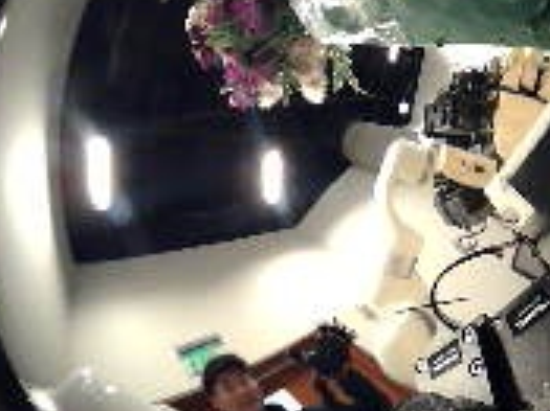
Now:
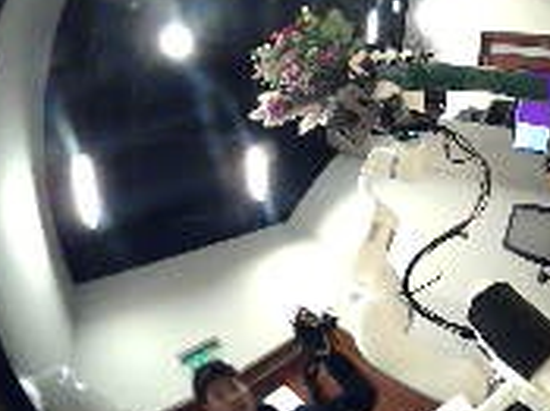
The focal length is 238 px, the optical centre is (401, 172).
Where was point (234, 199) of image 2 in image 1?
[245, 199]
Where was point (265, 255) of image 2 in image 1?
[273, 258]
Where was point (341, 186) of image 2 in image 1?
[353, 196]
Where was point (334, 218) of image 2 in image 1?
[344, 227]
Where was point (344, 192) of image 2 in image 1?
[356, 203]
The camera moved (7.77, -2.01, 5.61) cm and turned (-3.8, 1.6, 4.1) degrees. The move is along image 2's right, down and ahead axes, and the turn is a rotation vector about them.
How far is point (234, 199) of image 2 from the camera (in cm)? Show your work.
Same point in image 1: (245, 199)
Lens distortion: too large to triangulate
Depth by eye ≈ 260.3 cm
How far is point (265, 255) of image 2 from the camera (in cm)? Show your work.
Same point in image 1: (273, 258)
Lens distortion: too large to triangulate
Depth by eye ≈ 229.0 cm
